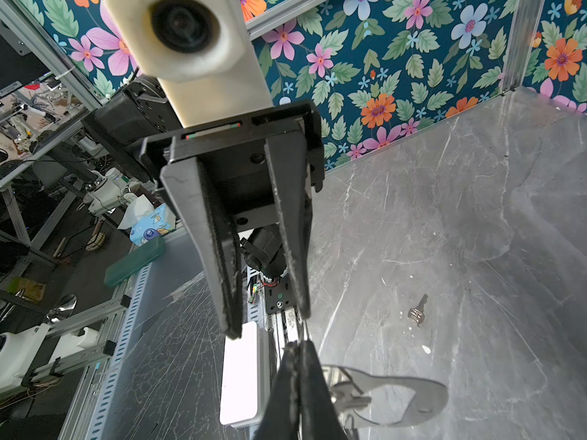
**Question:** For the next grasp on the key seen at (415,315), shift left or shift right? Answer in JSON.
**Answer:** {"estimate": "right"}

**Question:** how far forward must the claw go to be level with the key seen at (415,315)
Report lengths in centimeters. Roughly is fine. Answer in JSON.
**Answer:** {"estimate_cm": 25}

